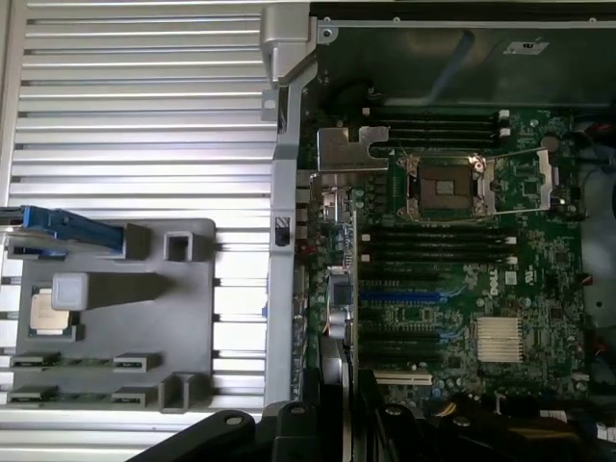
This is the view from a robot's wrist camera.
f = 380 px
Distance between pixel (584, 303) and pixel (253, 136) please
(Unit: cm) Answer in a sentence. A string stretched from pixel (584, 303) to pixel (253, 136) would measure 41.0 centimeters.
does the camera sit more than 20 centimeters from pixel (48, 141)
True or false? true
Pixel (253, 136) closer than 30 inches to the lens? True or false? true
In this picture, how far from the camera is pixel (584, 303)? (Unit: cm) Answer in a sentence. From the lens, pixel (584, 303) is about 40.4 centimeters away.
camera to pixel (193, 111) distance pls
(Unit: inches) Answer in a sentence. Along the camera's viewing axis, pixel (193, 111) is 17.7 inches out.
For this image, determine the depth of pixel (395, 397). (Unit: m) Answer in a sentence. Along the camera's viewing axis, pixel (395, 397) is 0.383 meters out.
